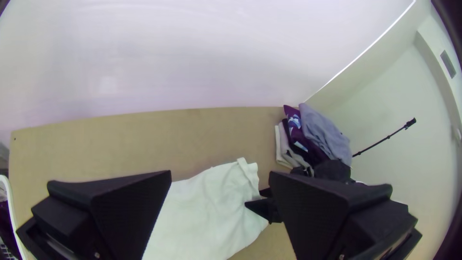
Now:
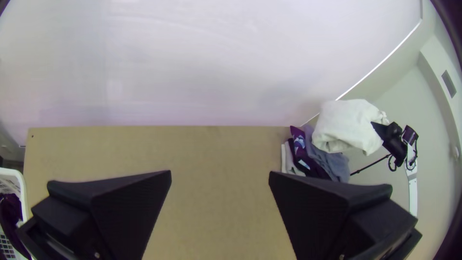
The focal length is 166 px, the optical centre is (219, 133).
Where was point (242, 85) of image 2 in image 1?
[226, 63]
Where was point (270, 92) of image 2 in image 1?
[259, 70]
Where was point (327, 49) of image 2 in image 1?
[319, 22]
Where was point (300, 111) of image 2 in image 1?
[295, 91]
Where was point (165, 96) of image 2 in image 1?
[144, 82]
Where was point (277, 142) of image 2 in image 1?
[270, 124]
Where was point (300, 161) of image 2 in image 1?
[295, 143]
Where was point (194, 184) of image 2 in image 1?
[176, 174]
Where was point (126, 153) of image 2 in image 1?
[101, 145]
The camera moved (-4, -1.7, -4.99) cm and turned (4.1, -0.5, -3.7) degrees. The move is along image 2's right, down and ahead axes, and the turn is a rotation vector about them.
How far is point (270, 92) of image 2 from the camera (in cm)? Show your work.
Same point in image 1: (259, 70)
Lens distortion: small
Without the rotation = (259, 70) rotated by (-4.1, 0.5, 3.7) degrees = (263, 86)
Shift in x = 263 - 270 = -7 px, too small to triangulate
Depth ≈ 67.1 cm
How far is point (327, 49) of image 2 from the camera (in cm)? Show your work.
Same point in image 1: (319, 22)
Lens distortion: too large to triangulate
Depth ≈ 49.1 cm
